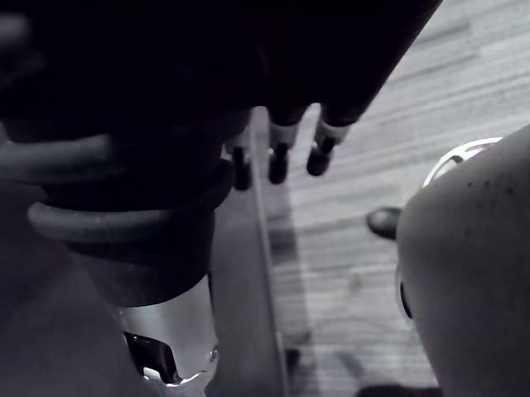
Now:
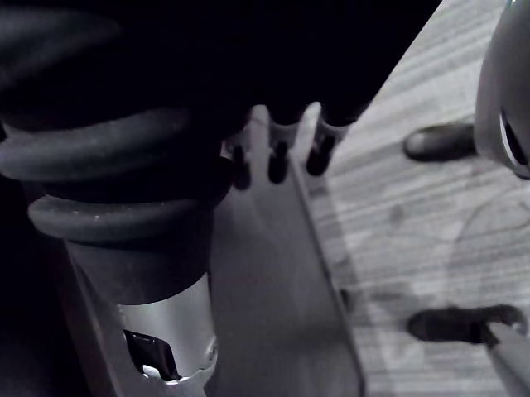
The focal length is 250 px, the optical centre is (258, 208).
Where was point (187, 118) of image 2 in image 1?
on the gripper
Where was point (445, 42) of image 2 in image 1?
[410, 141]
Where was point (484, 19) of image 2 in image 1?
[445, 129]
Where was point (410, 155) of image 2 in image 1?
[373, 229]
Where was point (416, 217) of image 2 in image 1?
[372, 289]
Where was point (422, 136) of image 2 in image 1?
[385, 215]
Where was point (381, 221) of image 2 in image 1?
[340, 286]
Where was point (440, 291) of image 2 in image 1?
[386, 367]
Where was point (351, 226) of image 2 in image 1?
[312, 286]
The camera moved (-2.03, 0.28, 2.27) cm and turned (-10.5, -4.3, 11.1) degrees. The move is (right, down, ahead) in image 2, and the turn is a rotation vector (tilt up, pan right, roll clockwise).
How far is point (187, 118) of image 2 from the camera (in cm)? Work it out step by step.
In image 1: it moves with the camera, so can't triangulate
Depth ≈ 4.8 cm
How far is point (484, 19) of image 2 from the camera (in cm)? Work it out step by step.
In image 1: (445, 129)
Lens distortion: too large to triangulate
Depth ≈ 45.5 cm
